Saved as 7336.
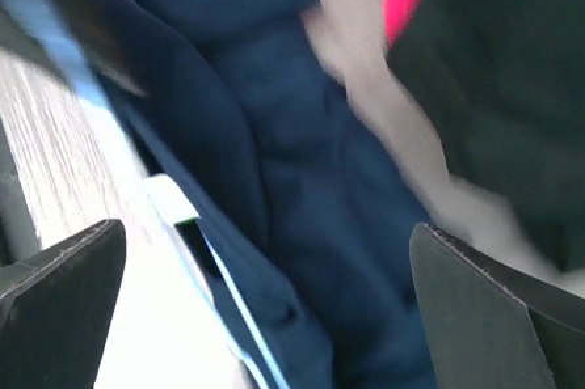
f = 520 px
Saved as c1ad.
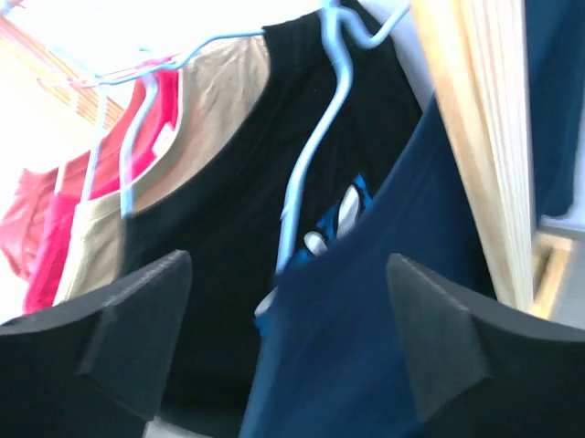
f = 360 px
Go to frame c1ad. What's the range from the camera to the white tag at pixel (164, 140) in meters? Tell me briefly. The white tag at pixel (164, 140) sits about 0.345 metres away.
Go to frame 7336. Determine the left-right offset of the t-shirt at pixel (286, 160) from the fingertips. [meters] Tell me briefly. Approximately 0.010 metres right.
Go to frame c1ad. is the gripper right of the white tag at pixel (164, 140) yes
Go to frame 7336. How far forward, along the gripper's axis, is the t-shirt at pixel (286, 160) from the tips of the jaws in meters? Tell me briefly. Roughly 0.131 metres.
